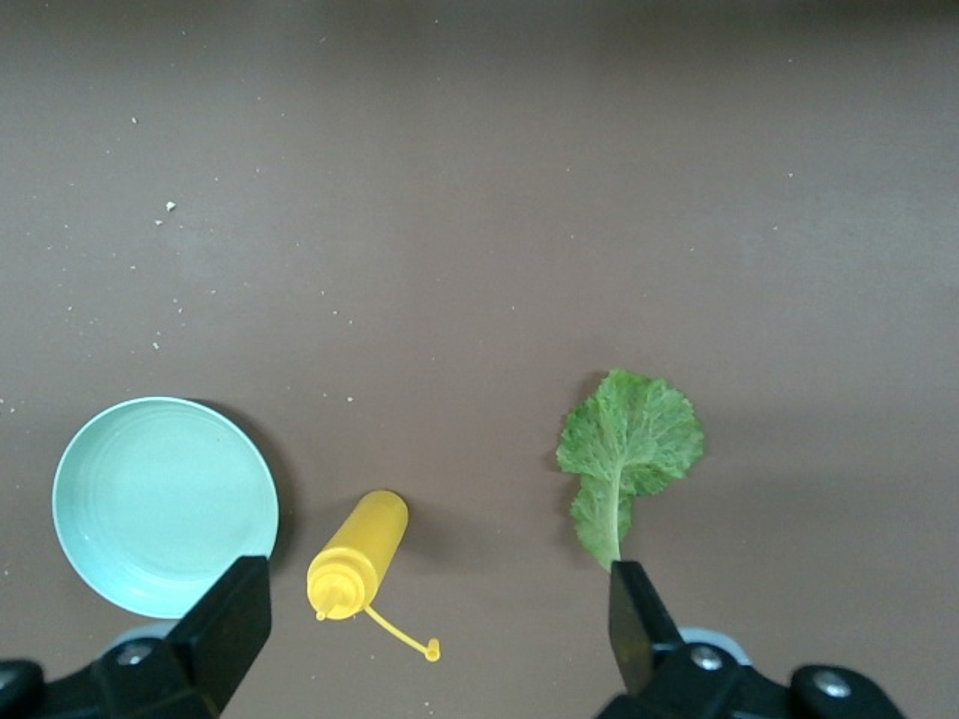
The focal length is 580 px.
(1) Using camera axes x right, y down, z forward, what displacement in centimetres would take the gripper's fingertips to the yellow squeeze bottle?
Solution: [-7.8, 7.8, 20.8]
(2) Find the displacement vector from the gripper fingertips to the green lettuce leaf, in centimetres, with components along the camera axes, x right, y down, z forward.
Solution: [13.9, 0.5, 32.9]
